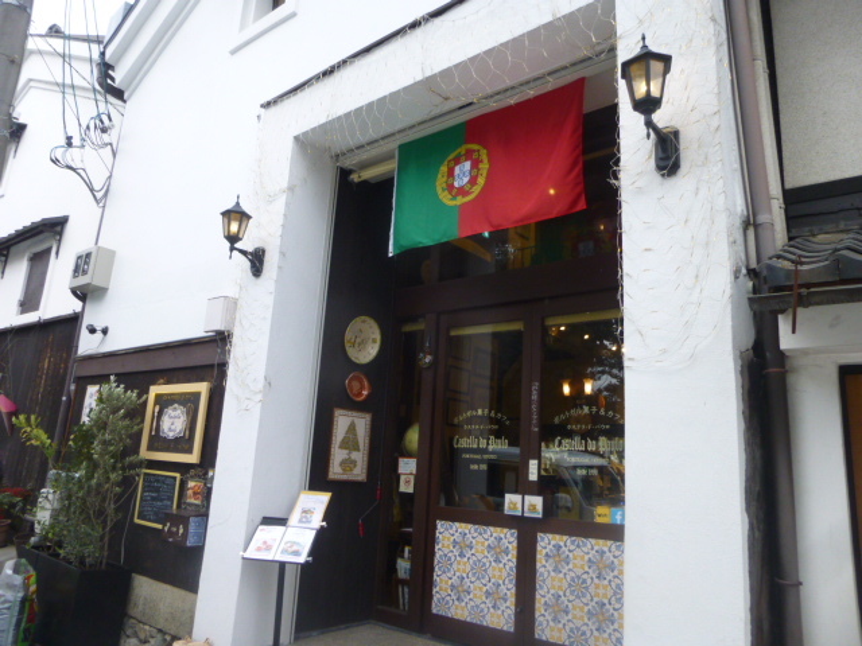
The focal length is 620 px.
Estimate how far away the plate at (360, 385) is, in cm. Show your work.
Edge pixels: (358, 371), (358, 402)
Actual span ≈ 25.1 cm
Apparent span = 402 − 371 = 31 px
Depth = focal length × actual span / apparent span = 620 × 25.1 / 31 = 502.0 cm
